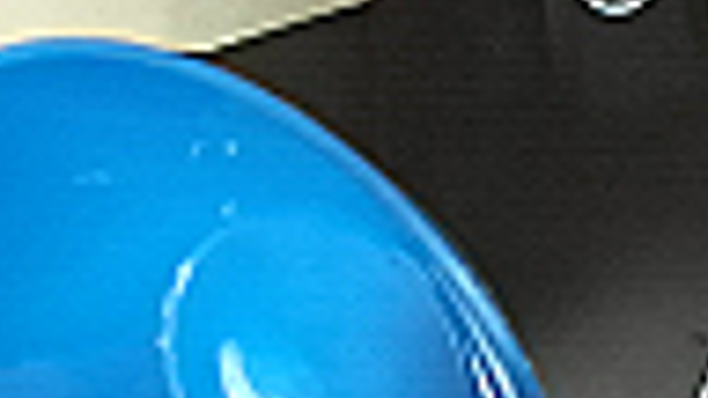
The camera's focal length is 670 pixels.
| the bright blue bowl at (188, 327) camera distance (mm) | 190 |
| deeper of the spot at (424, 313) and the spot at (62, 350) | spot at (62, 350) |
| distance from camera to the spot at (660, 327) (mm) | 353 |
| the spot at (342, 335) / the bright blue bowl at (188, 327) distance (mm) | 48 |
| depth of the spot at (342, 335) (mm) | 169 |
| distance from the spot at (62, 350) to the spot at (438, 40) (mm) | 342 |
